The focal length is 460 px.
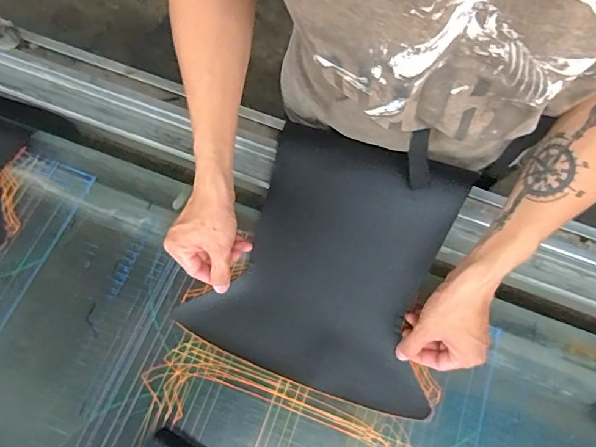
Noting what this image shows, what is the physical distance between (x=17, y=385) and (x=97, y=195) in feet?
0.799

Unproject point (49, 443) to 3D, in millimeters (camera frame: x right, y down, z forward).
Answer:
(-269, 237, 495)

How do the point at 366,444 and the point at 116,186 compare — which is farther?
the point at 116,186

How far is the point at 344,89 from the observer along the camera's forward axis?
405mm

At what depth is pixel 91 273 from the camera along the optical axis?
22.37 inches

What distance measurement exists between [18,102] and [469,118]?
24.51 inches

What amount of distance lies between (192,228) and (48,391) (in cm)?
24.4

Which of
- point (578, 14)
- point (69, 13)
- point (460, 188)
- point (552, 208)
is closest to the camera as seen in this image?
point (578, 14)

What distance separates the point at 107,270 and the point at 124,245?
0.125 ft

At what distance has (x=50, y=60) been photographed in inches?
26.08

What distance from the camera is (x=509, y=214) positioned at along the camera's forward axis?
17.98 inches

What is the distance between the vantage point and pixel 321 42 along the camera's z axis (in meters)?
0.360

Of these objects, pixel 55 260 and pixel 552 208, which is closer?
pixel 552 208

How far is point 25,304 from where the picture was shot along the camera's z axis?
1.804 feet

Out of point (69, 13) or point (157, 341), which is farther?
point (69, 13)

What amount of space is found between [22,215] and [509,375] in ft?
2.100

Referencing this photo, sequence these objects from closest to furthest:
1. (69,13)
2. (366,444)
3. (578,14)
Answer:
(578,14) < (366,444) < (69,13)

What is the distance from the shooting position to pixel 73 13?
1.770m

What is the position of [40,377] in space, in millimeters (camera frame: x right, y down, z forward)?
(-292, 174, 520)

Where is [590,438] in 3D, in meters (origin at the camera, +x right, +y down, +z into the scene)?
(0.335, 0.246, 0.526)

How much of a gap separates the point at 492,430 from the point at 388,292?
0.192 m

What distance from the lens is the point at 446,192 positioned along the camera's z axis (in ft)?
1.858

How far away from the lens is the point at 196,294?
0.563 meters
